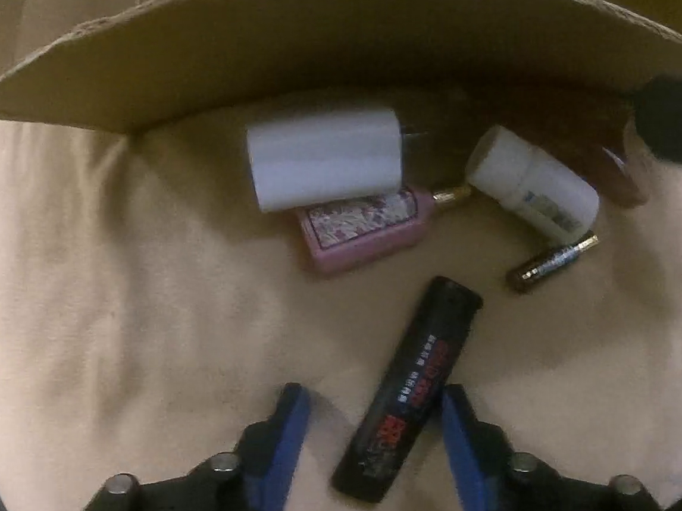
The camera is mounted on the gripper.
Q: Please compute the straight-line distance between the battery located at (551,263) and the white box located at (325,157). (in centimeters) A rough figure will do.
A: About 9 centimeters, straight-line.
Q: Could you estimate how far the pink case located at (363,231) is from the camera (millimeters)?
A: I'd estimate 114 millimeters.
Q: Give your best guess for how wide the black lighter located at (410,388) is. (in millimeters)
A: Maybe 20 millimeters.
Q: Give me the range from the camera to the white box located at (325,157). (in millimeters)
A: 94 millimeters or so.
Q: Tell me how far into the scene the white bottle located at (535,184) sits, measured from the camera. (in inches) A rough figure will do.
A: Estimated at 4 inches.
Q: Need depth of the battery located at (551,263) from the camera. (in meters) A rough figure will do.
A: Around 0.12 meters.
